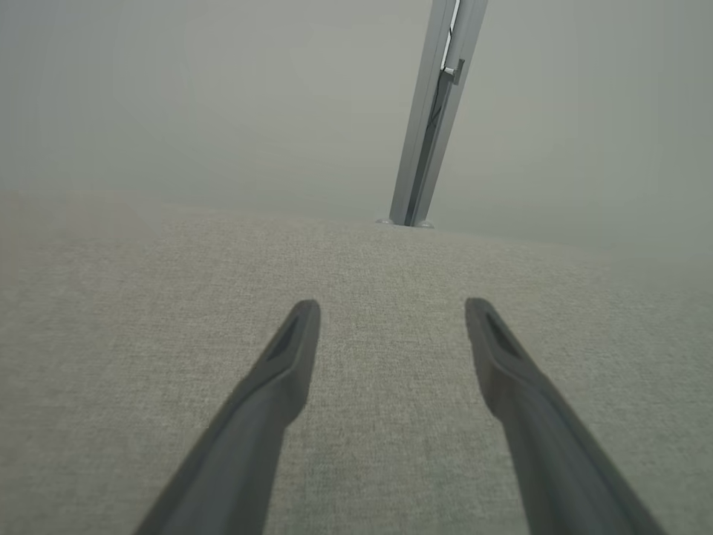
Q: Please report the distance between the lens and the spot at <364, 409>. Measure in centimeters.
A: I'd say 16.1 cm.
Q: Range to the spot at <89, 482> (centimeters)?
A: The spot at <89, 482> sits about 12.8 cm away.
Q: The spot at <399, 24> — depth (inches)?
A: Around 19.4 in.
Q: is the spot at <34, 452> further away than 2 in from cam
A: yes
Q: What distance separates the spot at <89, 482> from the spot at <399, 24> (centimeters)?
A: Roughly 56.1 cm in a straight line.
